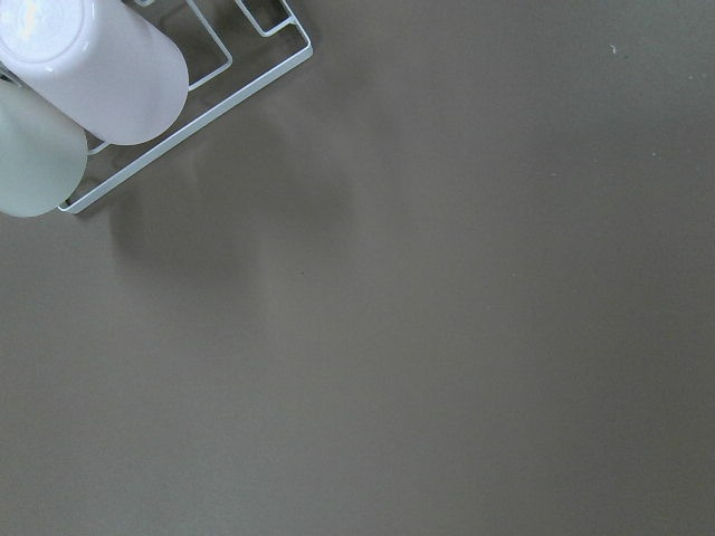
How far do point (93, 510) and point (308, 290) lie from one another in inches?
9.14

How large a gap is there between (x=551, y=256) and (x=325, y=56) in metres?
0.23

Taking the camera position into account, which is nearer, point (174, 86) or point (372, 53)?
point (174, 86)

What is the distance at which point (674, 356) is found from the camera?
1.230 ft

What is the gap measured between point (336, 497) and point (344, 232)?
196 millimetres

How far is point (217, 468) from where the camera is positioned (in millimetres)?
387

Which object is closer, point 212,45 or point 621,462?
point 621,462

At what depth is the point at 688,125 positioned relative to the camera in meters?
0.38

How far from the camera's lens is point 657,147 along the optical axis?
384 mm

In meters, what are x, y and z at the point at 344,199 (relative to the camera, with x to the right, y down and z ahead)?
(-0.010, -0.054, 0.393)

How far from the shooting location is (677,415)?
0.37 m

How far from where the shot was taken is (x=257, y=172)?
398 mm

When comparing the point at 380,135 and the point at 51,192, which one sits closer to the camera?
the point at 51,192

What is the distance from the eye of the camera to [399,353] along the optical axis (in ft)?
1.26

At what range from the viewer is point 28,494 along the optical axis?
39.3cm

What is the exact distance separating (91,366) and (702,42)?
52.2 centimetres

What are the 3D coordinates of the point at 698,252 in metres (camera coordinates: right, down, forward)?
(0.249, -0.013, 0.378)
